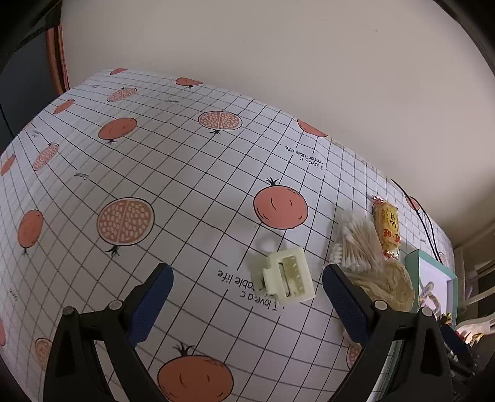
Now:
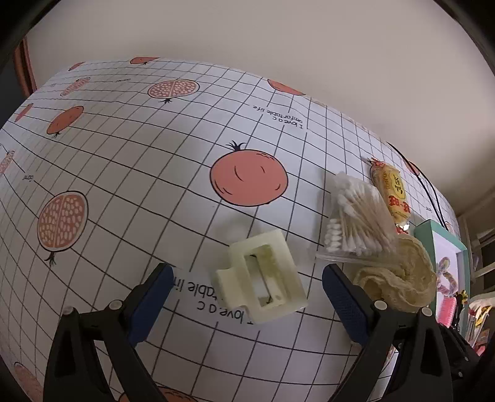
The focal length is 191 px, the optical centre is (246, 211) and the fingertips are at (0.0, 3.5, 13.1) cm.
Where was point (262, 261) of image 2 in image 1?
[286, 268]
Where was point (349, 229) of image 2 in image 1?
[348, 251]
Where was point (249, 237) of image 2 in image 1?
[279, 250]
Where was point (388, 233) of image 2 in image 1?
[377, 257]
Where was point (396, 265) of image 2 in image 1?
[382, 281]
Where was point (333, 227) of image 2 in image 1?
[336, 249]
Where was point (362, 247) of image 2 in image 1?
[356, 265]
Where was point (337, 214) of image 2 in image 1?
[340, 240]
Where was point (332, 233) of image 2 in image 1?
[335, 253]
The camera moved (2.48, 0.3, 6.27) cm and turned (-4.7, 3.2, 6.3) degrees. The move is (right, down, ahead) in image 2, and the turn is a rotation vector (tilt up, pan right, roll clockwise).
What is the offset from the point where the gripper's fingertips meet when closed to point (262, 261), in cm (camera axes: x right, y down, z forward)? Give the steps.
In image 1: (286, 268)
Lens distortion: too large to triangulate
Estimated depth ~ 11.8 cm
Right of the camera = (x - centre x) * depth / focal length = (262 - 246) * 11.8 / 191 = 1.0 cm
Down from the camera = (y - centre y) * depth / focal length = (261 - 211) * 11.8 / 191 = 3.1 cm
From the fingertips = (right, down, depth) - fingertips = (1.0, 3.1, 11.8) - (0.0, 3.5, 13.1) = (1.0, -0.4, -1.3) cm
Between the fingers? yes
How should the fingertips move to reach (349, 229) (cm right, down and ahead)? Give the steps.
In image 1: (348, 251)
Lens distortion: too large to triangulate
Estimated depth ~ 13.8 cm
Right of the camera ~ 8.3 cm
Down from the camera ~ 1.5 cm
From the fingertips = (right, down, depth) - fingertips = (8.3, 1.5, 13.8) - (0.0, 3.5, 13.1) = (8.3, -2.0, 0.7) cm
Between the fingers? no
